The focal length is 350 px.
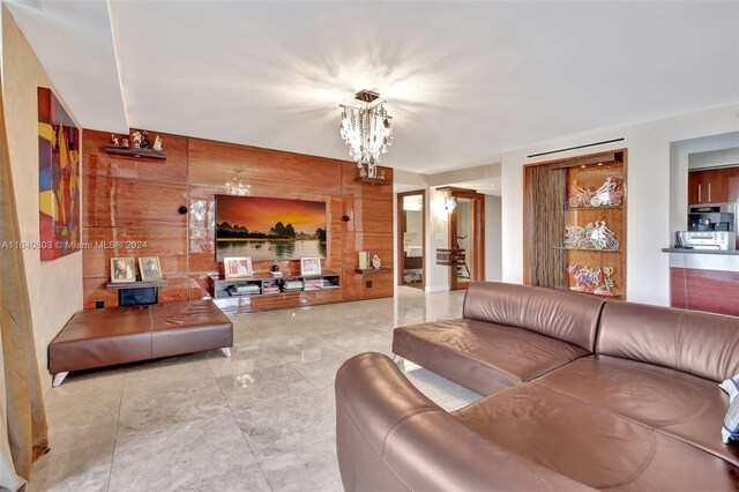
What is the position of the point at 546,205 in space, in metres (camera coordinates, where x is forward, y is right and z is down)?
(5.18, 2.59, -0.60)

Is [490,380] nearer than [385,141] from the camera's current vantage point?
Yes

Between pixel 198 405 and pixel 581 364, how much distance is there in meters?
2.63

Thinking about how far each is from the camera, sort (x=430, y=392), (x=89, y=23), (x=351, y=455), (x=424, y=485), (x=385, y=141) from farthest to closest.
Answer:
1. (x=385, y=141)
2. (x=430, y=392)
3. (x=89, y=23)
4. (x=351, y=455)
5. (x=424, y=485)

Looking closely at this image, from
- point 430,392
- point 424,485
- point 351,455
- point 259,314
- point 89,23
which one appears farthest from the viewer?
point 259,314

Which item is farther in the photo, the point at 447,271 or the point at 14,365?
the point at 447,271

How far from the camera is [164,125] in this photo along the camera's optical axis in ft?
14.9

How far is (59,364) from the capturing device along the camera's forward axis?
9.30 feet

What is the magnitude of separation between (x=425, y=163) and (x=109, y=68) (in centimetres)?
496

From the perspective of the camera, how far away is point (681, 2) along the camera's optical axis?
207cm

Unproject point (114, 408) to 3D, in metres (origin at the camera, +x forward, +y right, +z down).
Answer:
(2.51, -1.80, 1.15)

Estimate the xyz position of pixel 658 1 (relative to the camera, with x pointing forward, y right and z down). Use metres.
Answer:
(2.07, 1.69, -1.42)

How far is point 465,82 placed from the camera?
3.14 metres

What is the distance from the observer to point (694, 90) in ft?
10.7

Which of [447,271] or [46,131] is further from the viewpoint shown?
[447,271]

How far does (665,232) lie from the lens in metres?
3.99

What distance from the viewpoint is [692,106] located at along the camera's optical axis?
12.0 ft

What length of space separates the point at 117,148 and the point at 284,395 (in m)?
3.89

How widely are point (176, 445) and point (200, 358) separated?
1549mm

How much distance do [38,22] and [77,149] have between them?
2.43 meters

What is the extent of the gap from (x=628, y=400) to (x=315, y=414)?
183 centimetres

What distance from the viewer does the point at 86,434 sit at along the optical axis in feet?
7.14

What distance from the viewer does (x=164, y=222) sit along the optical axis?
4984 mm
